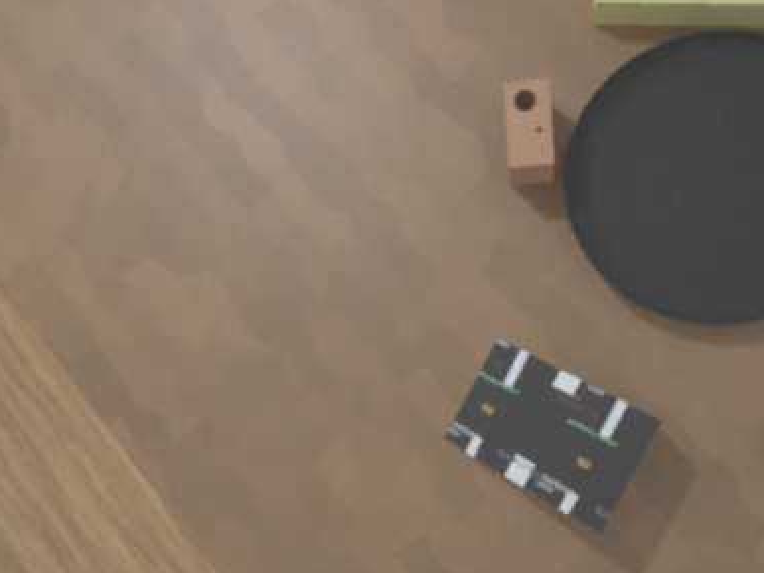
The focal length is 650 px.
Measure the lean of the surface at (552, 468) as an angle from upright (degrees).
73 degrees
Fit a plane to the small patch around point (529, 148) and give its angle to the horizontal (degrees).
0 degrees
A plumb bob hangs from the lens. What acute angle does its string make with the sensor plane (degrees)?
73 degrees
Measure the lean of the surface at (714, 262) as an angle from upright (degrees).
90 degrees
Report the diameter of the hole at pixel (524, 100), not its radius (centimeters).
1.7 centimetres
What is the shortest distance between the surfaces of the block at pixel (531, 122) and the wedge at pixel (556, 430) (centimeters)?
12.2 centimetres
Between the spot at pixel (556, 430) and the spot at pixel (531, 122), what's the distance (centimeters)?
22.7 centimetres
